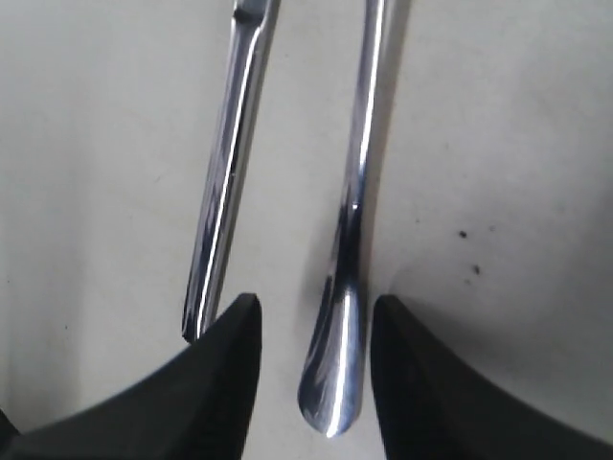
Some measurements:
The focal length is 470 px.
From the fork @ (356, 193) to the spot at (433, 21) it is 4.0 centimeters.
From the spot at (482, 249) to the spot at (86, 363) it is 18.2 centimeters.
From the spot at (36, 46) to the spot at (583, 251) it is 18.2 centimeters.
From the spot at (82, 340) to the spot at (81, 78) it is 11.2 centimeters.
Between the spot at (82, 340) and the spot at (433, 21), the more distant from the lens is the spot at (82, 340).
